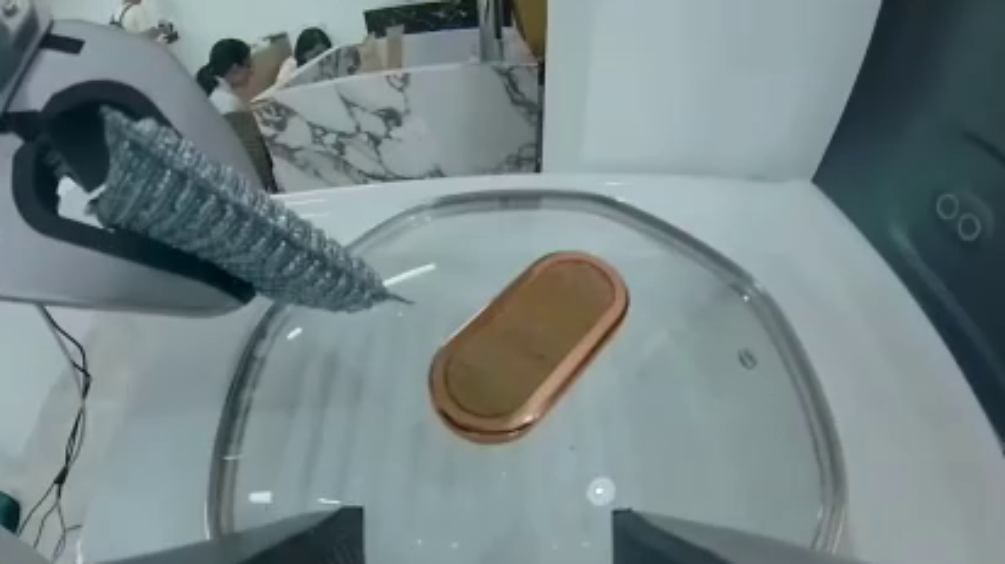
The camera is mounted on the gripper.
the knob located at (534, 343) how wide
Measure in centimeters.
3.4 cm

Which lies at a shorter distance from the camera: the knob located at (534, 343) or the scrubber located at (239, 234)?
The scrubber

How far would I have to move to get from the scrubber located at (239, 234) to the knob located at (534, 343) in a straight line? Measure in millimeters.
83 mm

